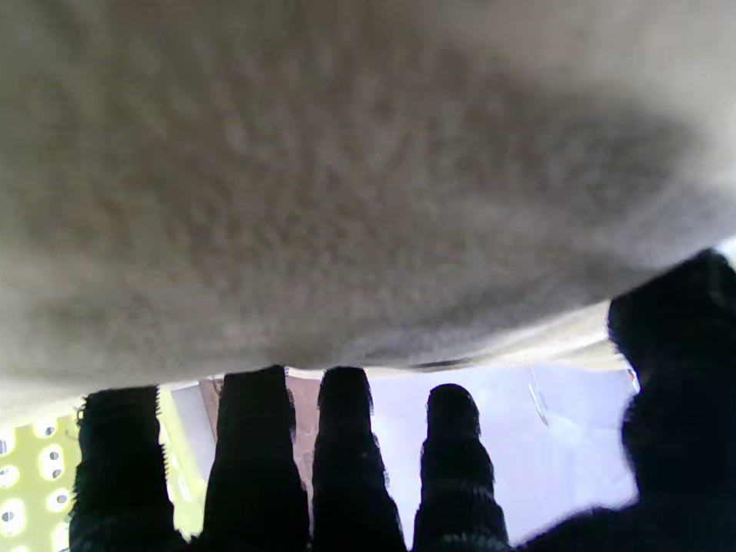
[INFO] est. distance the spot at <50, 524> to the basket at <11, 475> (mm): 30
[INFO] front-most of the spot at <412, 382>, the basket at <11, 475>: basket at <11, 475>
[INFO] the spot at <520, 375> z distance from camera (mm): 815
[INFO] depth at the spot at <507, 469> (mm): 712
[INFO] the spot at <50, 524> depth estimate (mm): 192
[INFO] lens-to-spot at <519, 442> distance (mm): 749
[INFO] the spot at <412, 382> ↔ the spot at <520, 375> distance (mm): 266
[INFO] distance the spot at <519, 442> to the spot at <507, 469> (mm): 58
